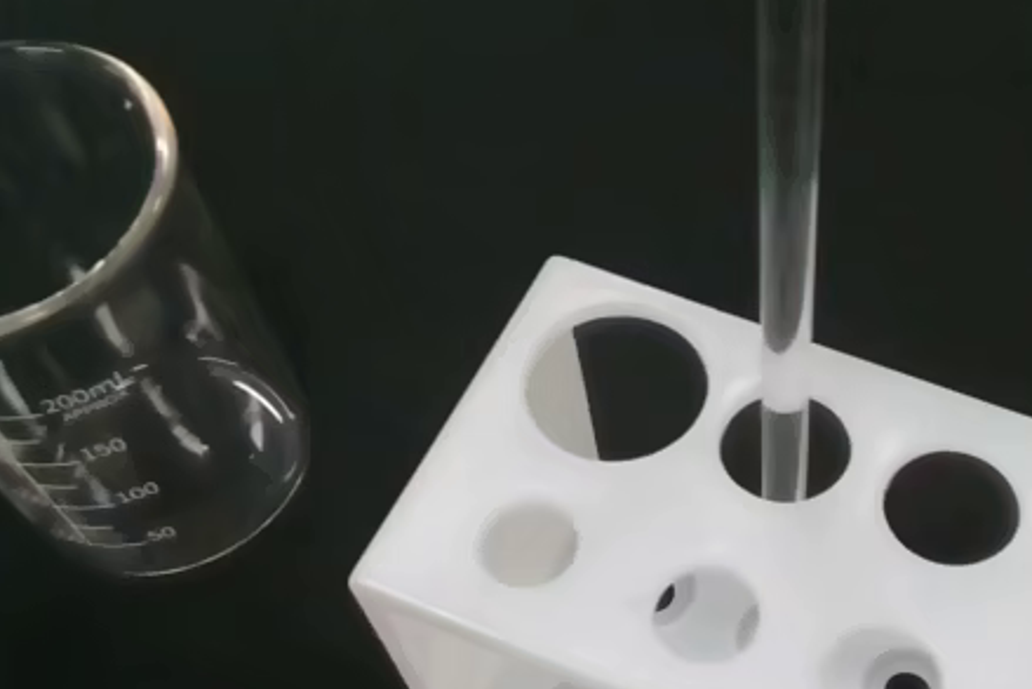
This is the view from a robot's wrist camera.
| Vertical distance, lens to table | 28.8 centimeters. |
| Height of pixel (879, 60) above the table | 0.0 centimeters. |
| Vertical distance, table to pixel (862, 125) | 0.0 centimeters. |
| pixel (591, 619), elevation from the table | 8.9 centimeters. |
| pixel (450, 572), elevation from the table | 8.9 centimeters. |
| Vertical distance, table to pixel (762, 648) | 8.9 centimeters. |
